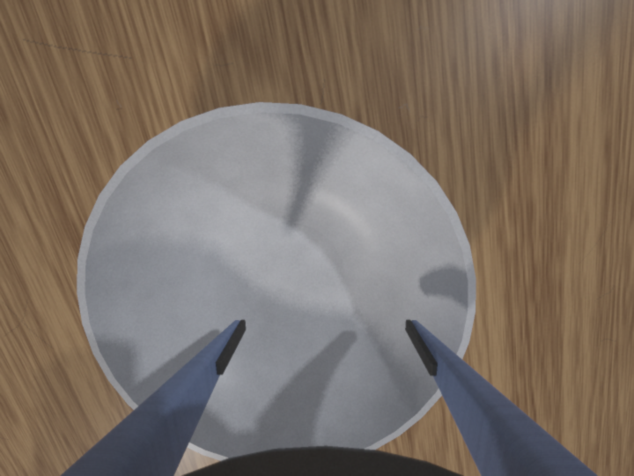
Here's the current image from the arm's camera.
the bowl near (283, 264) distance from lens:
141 mm.
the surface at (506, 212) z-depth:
138 mm.
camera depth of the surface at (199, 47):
122 mm.
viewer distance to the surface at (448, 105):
127 mm.
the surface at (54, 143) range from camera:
131 mm.
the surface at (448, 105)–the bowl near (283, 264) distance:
115 mm.
